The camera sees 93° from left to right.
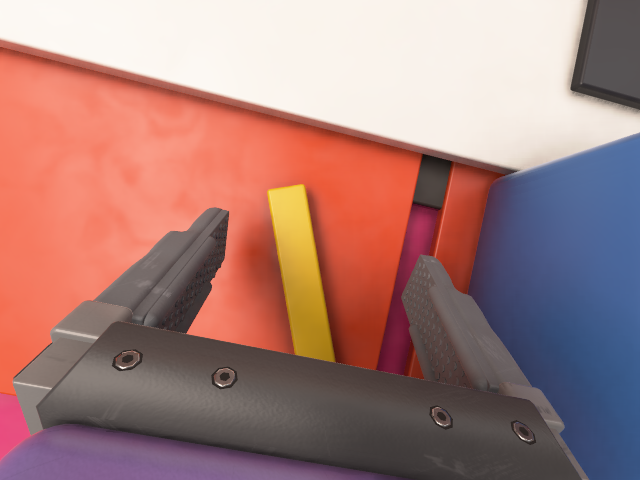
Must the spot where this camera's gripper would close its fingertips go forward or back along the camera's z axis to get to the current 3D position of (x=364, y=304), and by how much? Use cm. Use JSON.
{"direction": "forward", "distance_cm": 3.2}

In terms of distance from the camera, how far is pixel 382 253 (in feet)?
0.613

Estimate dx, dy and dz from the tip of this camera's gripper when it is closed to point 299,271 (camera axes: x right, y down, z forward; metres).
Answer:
(-0.012, 0.009, 0.015)

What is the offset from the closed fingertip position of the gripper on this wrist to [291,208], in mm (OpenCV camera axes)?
(-16, -26, 15)

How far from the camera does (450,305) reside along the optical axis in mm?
115

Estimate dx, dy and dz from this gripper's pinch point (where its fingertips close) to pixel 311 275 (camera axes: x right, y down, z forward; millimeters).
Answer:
(-5, 12, 16)

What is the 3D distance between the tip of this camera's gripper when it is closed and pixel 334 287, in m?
0.038

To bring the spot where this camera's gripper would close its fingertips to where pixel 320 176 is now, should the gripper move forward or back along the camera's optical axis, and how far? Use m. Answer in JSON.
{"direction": "forward", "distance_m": 0.031}

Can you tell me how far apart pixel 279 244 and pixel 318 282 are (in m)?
0.031

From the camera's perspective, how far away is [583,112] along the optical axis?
185 millimetres

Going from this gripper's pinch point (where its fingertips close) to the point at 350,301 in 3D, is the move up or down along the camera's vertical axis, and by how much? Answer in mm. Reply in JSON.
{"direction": "down", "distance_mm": 29}

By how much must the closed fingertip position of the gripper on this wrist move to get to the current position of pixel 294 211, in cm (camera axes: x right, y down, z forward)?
(-1.5, -2.4, 1.6)

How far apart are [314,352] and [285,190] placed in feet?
0.302

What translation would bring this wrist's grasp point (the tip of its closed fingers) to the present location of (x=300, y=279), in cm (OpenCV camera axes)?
(-1.1, 1.4, 1.5)

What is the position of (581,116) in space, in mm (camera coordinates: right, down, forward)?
(160, -75, 184)

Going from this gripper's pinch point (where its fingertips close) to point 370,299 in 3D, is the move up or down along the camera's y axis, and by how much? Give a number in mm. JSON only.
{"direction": "down", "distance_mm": 28}

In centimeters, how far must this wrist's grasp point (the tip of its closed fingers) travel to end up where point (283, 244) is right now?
2.6

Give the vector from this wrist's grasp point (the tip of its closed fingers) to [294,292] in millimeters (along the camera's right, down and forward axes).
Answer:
(-15, 21, 15)

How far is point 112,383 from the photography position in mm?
51

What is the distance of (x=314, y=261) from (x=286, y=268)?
1.6 cm
